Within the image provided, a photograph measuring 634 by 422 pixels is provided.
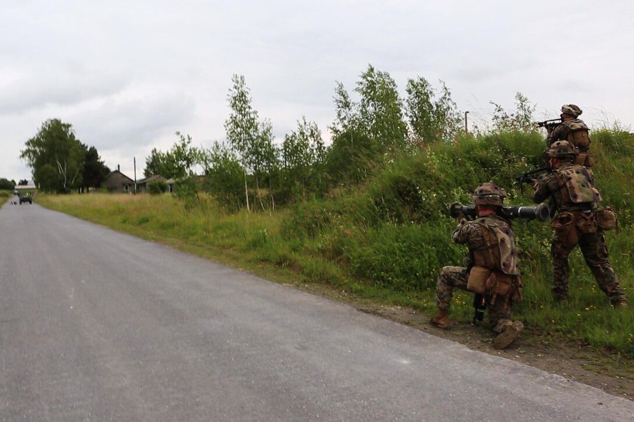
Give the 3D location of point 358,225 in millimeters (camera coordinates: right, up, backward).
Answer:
(786, -275, -9617)

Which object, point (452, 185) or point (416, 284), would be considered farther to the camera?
point (452, 185)

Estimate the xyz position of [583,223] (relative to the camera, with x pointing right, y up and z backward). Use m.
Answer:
(2.83, -0.13, -5.43)

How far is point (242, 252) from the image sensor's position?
11.4m

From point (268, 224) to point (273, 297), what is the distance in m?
6.27

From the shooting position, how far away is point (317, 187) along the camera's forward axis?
16844 millimetres

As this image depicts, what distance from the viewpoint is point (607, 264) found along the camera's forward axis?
215 inches

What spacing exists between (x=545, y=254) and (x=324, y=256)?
383cm

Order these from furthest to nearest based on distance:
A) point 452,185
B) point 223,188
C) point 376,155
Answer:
point 223,188, point 376,155, point 452,185

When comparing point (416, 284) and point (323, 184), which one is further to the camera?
point (323, 184)

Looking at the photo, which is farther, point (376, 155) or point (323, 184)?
point (323, 184)

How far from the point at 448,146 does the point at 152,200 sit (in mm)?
22739

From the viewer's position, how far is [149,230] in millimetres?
18375

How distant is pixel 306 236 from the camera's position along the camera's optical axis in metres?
10.7

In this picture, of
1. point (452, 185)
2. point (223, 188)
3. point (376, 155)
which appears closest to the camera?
point (452, 185)

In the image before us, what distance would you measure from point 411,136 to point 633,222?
6.57 metres

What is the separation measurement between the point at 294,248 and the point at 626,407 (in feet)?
23.9

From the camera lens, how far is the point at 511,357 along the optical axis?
453 centimetres

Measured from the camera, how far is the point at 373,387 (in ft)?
12.6

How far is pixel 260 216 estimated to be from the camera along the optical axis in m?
15.9

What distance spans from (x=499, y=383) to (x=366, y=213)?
6061 millimetres

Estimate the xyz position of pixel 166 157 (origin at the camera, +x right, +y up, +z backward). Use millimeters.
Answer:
(-6427, 2296, -21828)

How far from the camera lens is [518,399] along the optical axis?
142 inches
